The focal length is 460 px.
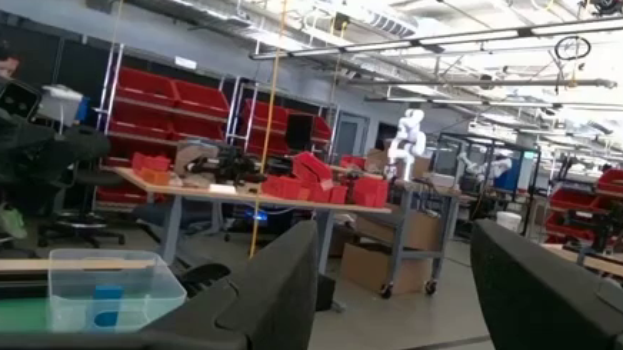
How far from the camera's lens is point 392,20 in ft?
15.969

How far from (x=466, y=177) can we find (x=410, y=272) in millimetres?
1866

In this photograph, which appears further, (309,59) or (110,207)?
(309,59)

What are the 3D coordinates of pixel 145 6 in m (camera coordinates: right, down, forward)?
(-1.635, -1.670, 4.651)

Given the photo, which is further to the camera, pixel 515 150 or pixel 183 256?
pixel 515 150

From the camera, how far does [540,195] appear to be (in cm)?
500.2

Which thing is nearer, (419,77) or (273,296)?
(273,296)

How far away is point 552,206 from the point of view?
186.72 inches

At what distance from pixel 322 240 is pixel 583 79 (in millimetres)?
3383

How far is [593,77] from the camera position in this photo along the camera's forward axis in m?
4.607

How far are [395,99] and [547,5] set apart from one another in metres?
1.913

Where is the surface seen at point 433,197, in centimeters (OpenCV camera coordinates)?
(109.4, 20.3, 405.5)

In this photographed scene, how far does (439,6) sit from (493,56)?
0.854 metres

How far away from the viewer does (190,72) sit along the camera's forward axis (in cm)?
463.7

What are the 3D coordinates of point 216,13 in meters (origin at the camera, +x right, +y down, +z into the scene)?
(-0.965, -1.660, 4.784)

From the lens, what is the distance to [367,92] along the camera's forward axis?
5.354m

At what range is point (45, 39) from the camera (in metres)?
3.799

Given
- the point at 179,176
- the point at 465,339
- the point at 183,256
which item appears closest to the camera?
the point at 179,176

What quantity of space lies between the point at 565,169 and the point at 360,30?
2.734 meters

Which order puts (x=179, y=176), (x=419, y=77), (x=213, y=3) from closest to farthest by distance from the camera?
(x=179, y=176) → (x=213, y=3) → (x=419, y=77)

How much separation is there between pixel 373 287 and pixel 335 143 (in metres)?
1.972

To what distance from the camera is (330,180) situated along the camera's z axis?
2.967 metres

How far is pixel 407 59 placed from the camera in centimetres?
527.9
